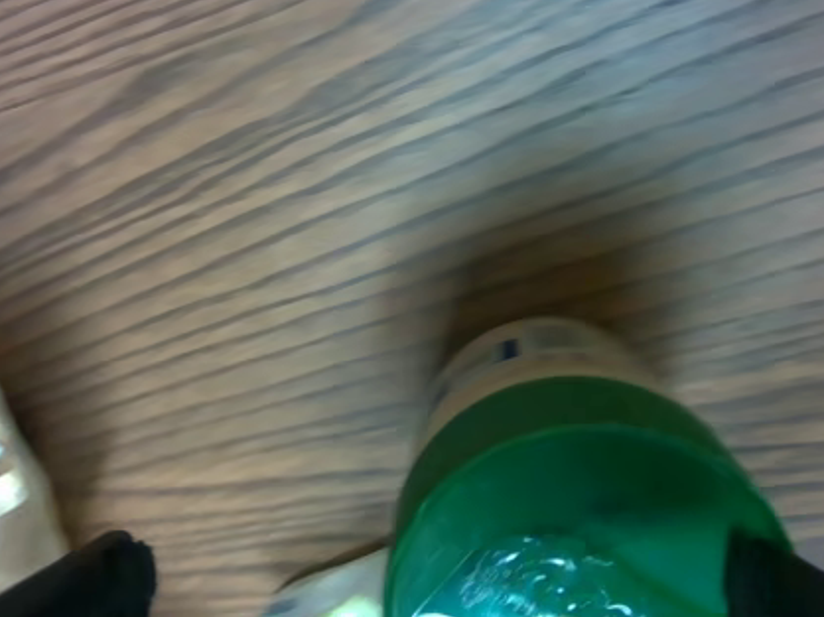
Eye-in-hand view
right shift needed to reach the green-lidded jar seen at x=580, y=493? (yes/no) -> Yes.
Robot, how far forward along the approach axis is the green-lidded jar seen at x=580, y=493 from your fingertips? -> 0.9 centimeters forward.
